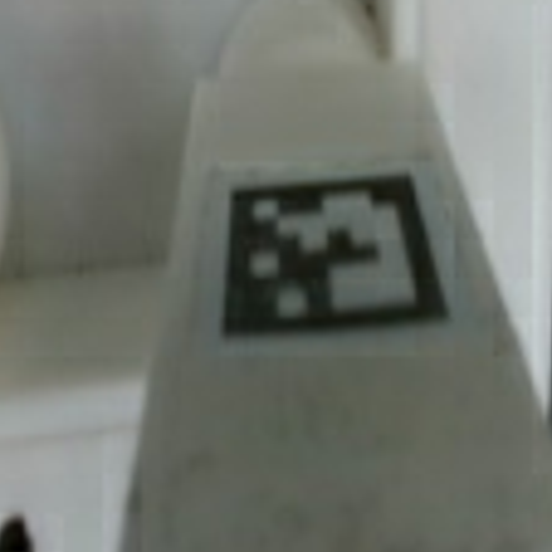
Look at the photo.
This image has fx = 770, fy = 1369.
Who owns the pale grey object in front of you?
I can't tell that from the photo.
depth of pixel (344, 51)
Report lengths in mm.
114 mm, roughly.
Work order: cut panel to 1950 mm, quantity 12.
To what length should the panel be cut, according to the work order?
1950 mm
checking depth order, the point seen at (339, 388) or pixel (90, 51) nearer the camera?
Looks like the point seen at (339, 388).
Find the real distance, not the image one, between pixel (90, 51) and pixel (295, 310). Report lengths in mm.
Roughly 74 mm in a straight line.
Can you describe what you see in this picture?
A blurry close-up shows a pale grey, tapering object with a black-and-white square marker on its surface, against whitish surroundings.
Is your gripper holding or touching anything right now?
Nothing that I can see.
